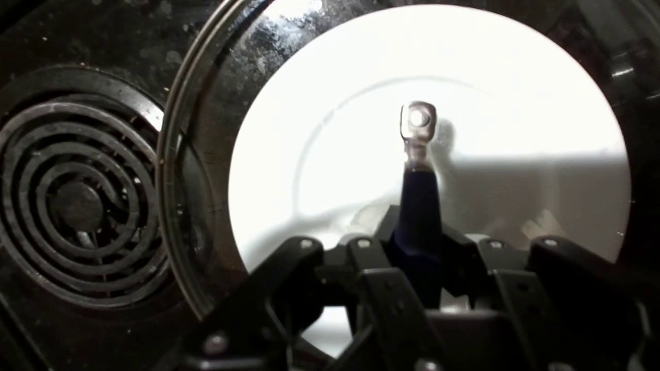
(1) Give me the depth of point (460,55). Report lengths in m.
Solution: about 0.200 metres
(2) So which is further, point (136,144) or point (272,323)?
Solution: point (136,144)
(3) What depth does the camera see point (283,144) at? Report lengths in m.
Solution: about 0.224 metres
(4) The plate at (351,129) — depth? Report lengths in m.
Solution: about 0.220 metres
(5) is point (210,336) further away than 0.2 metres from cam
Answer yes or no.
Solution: no
